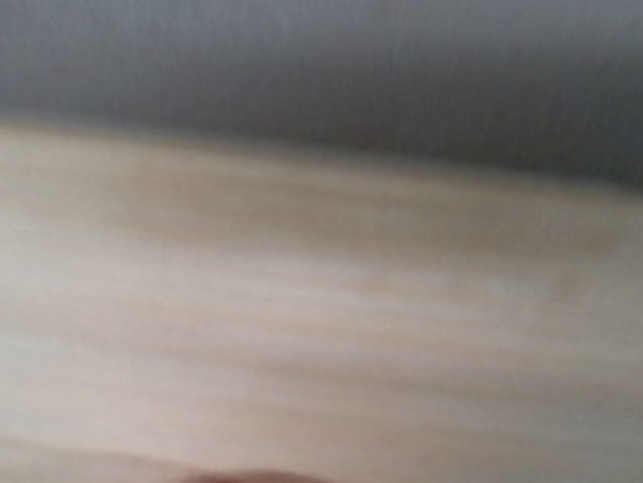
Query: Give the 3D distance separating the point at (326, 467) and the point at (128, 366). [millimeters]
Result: Approx. 40 mm.
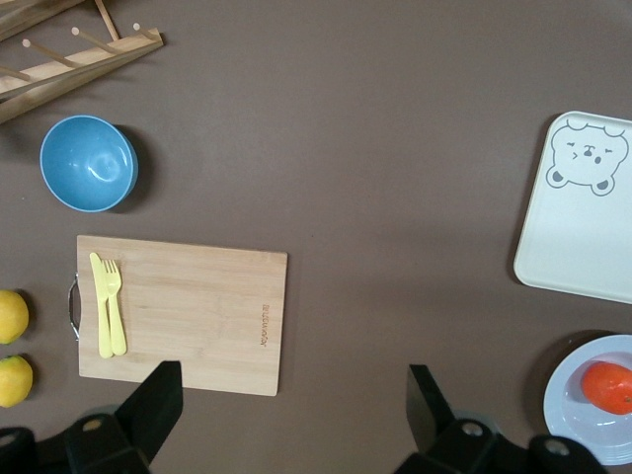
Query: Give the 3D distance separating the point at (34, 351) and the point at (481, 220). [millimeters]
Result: Approx. 762 mm.
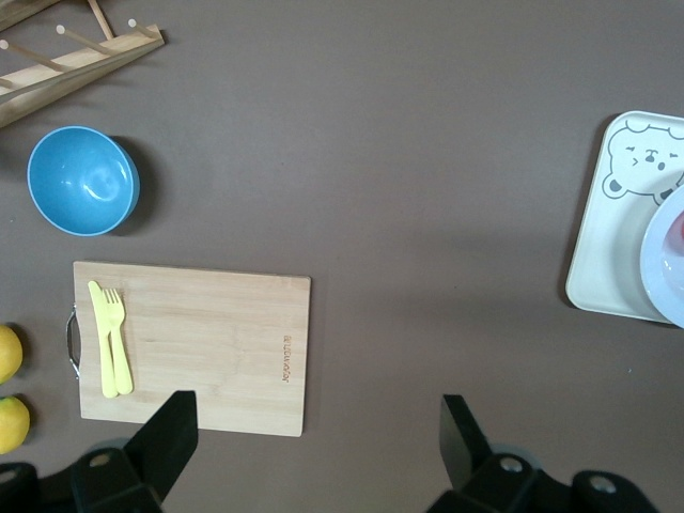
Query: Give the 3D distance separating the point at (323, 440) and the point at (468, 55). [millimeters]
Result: Approx. 575 mm.
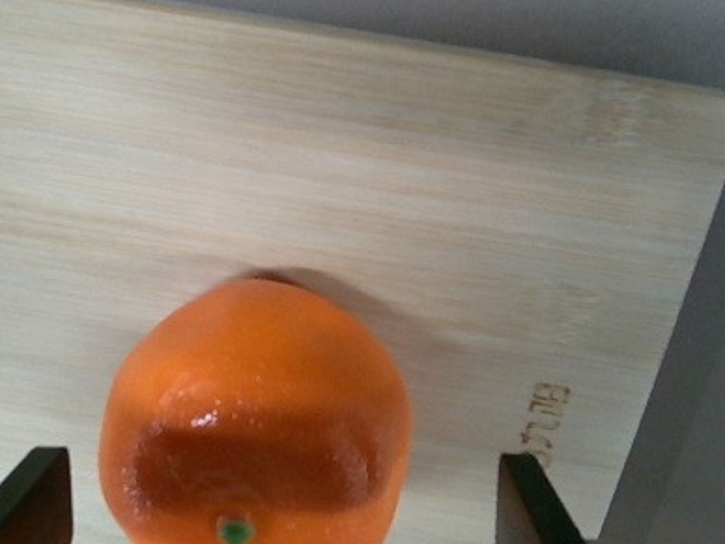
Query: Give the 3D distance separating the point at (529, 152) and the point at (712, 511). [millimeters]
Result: Approx. 140 mm.
